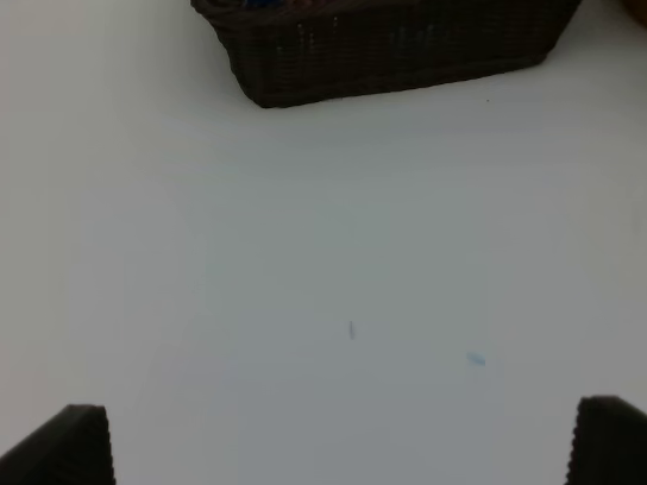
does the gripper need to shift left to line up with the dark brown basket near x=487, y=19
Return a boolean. False
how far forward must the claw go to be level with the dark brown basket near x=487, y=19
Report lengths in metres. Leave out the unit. 0.380
